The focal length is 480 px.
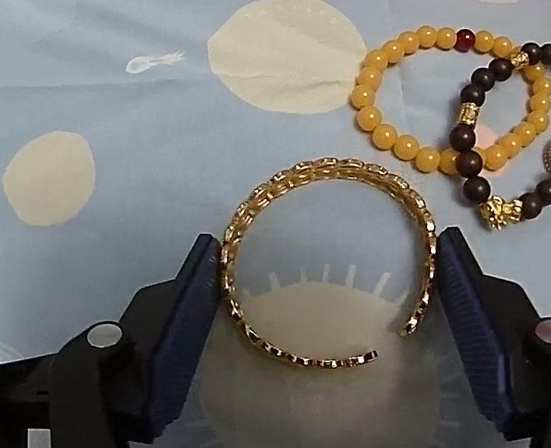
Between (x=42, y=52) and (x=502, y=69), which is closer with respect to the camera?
(x=502, y=69)

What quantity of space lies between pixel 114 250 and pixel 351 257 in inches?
2.63

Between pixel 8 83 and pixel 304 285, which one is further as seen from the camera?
pixel 8 83

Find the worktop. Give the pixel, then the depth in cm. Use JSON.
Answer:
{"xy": [28, 46], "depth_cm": 16.1}

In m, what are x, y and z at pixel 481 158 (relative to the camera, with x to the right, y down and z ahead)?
(0.058, -0.017, 0.126)

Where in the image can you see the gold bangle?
[329, 262]

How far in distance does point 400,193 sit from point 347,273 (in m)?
0.027

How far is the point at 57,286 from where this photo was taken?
0.433 ft

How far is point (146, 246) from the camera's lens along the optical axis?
5.29 inches

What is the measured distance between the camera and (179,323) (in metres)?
0.090

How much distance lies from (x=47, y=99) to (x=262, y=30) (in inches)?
3.18

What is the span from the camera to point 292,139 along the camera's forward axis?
14.2 centimetres

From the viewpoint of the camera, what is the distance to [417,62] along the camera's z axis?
149mm

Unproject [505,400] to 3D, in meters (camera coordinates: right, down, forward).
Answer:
(0.036, 0.031, 0.069)

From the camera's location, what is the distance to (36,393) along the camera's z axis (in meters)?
0.075

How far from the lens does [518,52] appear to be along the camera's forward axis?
0.137 metres

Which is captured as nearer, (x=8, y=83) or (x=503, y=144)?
(x=503, y=144)

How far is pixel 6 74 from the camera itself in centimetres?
15.7

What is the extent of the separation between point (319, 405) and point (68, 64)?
13.9 cm
